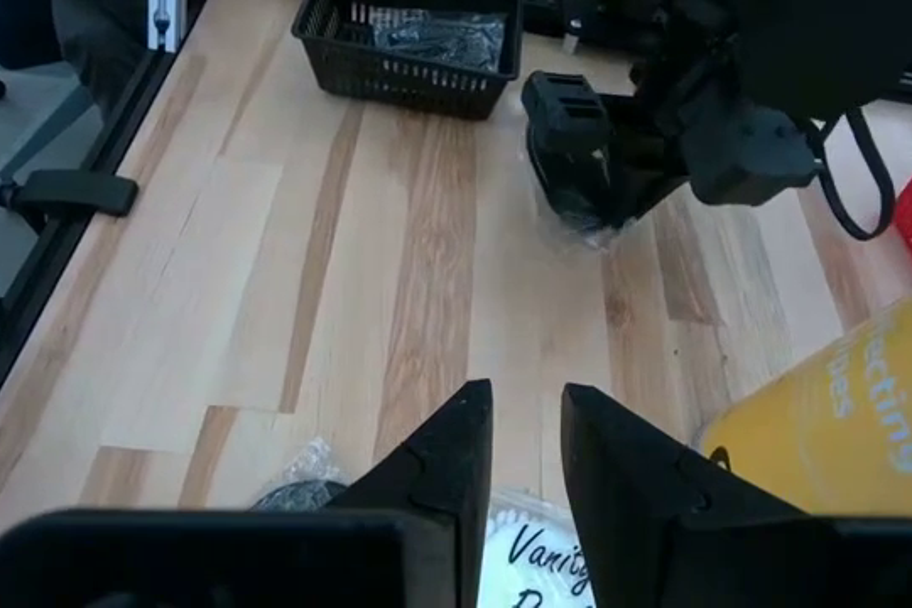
Checking the printed sachet at pixel (x=524, y=558) against the black tray at pixel (x=406, y=76), the one nearer my gripper is the printed sachet.
